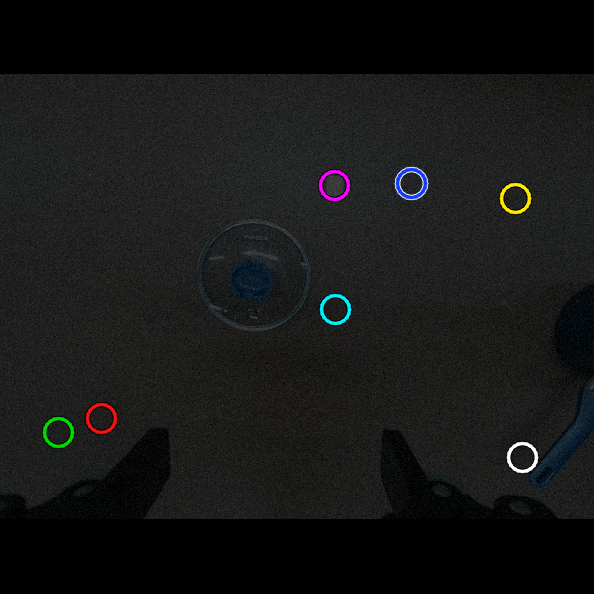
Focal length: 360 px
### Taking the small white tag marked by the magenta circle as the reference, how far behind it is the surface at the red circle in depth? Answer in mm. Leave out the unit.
84

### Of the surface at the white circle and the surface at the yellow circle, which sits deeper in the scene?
surface at the white circle

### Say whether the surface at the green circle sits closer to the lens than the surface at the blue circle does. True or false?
False

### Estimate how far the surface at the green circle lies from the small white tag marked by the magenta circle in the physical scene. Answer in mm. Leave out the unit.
618

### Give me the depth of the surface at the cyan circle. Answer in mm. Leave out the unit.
565

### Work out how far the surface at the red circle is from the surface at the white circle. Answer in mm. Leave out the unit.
731

